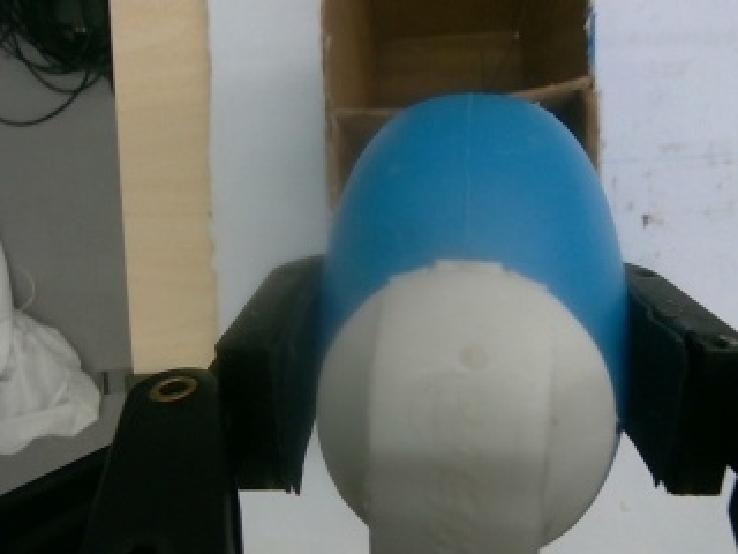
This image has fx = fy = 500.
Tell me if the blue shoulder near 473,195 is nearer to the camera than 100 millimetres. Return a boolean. True
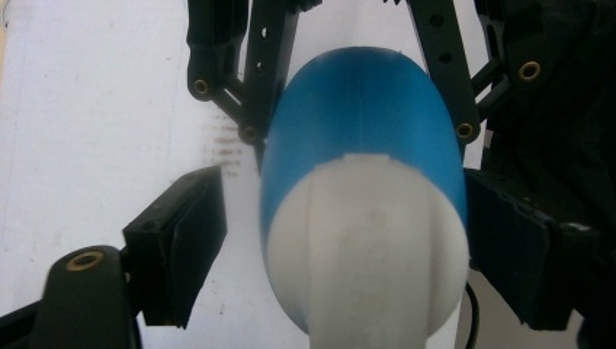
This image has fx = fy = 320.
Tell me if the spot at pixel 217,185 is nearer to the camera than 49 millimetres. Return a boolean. False
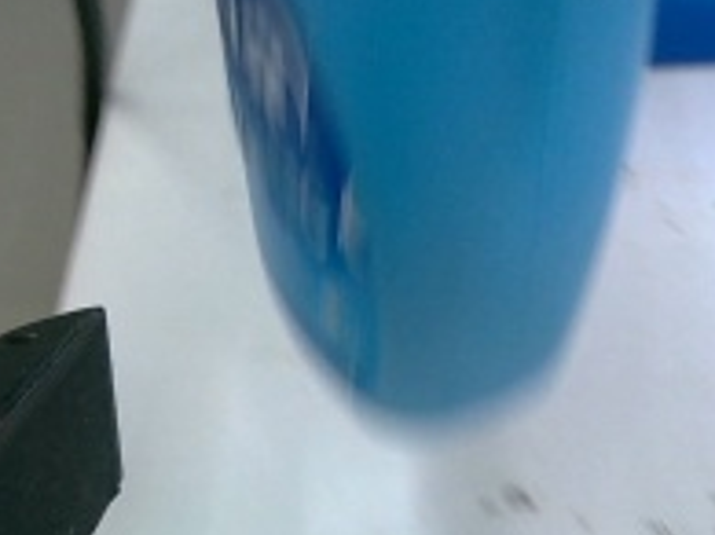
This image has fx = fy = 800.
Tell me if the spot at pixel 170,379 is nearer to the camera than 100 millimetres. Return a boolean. False
